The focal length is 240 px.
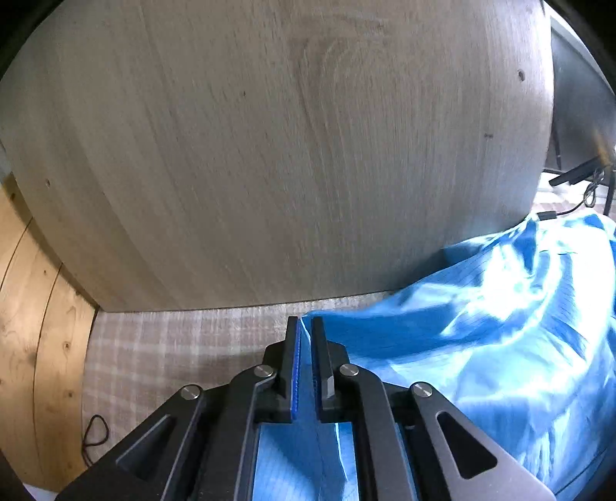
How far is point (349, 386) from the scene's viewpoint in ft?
0.226

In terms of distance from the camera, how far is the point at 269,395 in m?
0.067

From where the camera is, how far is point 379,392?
0.060 meters

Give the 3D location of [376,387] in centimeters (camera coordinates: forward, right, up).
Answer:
(6.3, 2.2, -3.9)

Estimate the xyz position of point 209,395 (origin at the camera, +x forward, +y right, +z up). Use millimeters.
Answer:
(64, -32, -45)

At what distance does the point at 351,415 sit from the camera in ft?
0.201

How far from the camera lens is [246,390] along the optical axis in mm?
63

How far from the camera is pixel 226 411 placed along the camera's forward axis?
53mm

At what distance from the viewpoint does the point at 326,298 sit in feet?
0.802

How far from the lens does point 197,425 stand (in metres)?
0.051

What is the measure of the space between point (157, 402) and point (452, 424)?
0.875 feet

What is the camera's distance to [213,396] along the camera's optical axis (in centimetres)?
6.4

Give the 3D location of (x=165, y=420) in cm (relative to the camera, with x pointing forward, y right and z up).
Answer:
(4.8, -4.0, -4.6)
